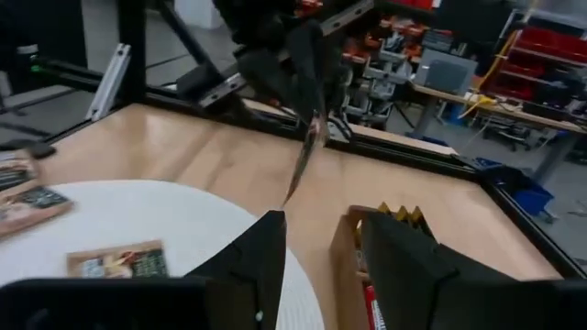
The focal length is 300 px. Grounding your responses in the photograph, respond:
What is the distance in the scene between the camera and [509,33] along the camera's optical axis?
3210 mm

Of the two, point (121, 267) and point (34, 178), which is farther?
point (34, 178)

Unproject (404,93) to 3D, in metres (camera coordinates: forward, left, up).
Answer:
(2.030, -0.746, 0.507)

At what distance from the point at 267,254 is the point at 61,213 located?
12.81 inches

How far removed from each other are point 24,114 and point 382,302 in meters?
2.85

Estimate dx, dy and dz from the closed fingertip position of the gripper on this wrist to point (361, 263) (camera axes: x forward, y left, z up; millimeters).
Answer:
(162, -50, -70)

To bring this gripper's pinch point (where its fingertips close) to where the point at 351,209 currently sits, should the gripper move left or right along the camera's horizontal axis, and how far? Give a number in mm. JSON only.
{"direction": "right", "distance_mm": 48}

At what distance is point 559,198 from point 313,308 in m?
3.28

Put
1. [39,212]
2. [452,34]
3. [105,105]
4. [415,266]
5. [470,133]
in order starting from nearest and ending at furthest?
1. [415,266]
2. [39,212]
3. [105,105]
4. [452,34]
5. [470,133]

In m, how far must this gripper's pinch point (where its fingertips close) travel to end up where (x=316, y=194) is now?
0.33

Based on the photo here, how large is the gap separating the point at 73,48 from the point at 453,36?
3.74 metres

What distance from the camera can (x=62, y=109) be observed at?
7.481ft

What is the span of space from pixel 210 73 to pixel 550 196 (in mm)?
2761

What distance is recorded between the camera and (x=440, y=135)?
127.85 inches

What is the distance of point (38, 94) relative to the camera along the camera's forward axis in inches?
91.58

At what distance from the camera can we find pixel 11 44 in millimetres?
541

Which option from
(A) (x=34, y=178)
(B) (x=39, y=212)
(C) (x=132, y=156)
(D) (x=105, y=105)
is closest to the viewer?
(B) (x=39, y=212)

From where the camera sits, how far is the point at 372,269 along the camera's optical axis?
9.3cm

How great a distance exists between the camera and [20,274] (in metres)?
0.24

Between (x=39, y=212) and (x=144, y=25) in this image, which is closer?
(x=39, y=212)

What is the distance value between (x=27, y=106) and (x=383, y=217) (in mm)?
2970

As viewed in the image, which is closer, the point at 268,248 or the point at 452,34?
the point at 268,248

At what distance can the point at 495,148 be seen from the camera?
330.3cm

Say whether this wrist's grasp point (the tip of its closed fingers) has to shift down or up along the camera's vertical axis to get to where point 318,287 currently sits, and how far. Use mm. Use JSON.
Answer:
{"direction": "down", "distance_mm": 100}

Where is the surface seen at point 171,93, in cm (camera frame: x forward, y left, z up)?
(60.7, 25.7, 15.0)

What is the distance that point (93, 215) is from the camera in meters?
0.30

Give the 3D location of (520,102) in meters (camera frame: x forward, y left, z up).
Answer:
(2.169, -1.656, 0.478)
